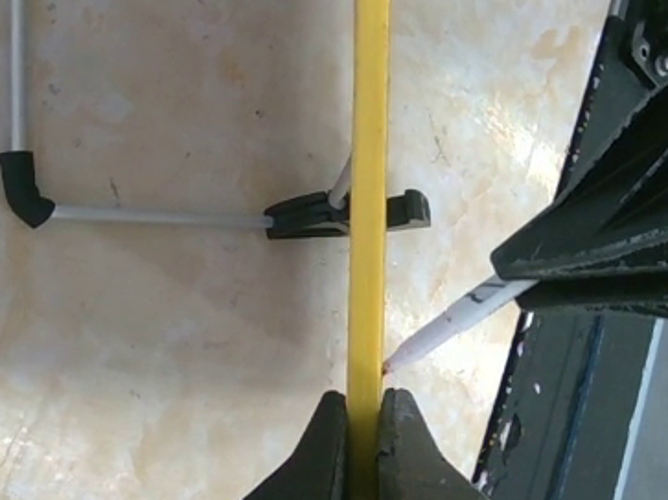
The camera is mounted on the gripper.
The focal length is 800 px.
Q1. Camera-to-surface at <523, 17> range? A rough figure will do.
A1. I'd say 45 centimeters.

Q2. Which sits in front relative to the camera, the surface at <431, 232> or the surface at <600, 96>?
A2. The surface at <431, 232>.

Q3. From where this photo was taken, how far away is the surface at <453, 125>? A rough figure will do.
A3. Looks like 41 centimeters.

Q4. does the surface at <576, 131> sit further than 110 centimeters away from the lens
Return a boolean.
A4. False

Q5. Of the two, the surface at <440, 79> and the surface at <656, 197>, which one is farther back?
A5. I'd go with the surface at <440, 79>.

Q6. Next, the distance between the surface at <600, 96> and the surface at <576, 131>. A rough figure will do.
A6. About 3 centimeters apart.

